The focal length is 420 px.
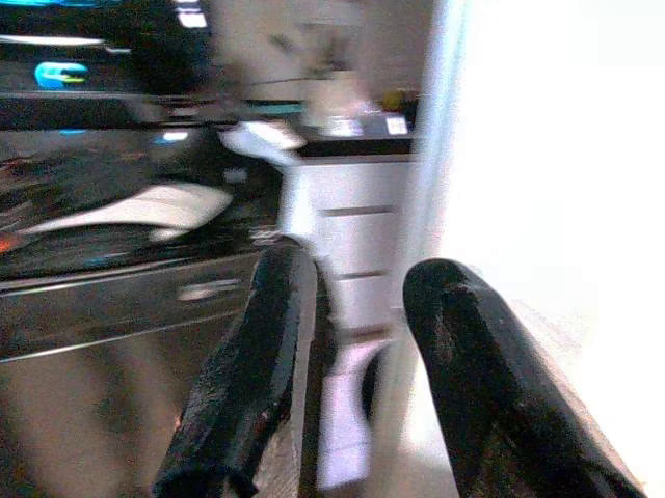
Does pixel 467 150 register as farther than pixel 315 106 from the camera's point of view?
No

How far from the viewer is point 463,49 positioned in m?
0.263

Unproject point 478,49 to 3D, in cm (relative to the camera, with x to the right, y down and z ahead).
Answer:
(9.1, -11.7, 25.2)

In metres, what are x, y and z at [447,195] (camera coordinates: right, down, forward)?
(0.082, -0.033, 0.290)

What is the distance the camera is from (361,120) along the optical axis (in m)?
0.910

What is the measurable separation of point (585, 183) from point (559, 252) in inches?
1.52

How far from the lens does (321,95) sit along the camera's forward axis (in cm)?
92.7

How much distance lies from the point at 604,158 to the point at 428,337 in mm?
164

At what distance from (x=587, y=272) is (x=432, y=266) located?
0.508 feet

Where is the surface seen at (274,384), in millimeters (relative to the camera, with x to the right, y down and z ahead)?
(-8, 20, 60)

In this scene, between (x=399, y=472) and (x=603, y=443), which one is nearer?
(x=603, y=443)

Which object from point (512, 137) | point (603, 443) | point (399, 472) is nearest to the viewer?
point (603, 443)

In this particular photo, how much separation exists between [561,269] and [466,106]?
118mm

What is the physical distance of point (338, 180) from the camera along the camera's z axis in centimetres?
84.5

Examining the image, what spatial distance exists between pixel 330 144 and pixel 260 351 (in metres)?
0.811

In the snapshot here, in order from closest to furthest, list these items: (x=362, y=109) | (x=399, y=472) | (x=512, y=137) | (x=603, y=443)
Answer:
(x=603, y=443)
(x=512, y=137)
(x=399, y=472)
(x=362, y=109)

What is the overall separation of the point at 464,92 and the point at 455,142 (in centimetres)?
3.2

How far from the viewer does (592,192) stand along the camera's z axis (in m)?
0.201

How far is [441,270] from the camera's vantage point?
9.3 centimetres

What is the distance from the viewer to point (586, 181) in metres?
0.203

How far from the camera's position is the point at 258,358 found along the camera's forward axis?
6.3cm

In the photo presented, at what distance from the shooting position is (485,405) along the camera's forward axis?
63 millimetres

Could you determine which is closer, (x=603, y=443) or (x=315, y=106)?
(x=603, y=443)
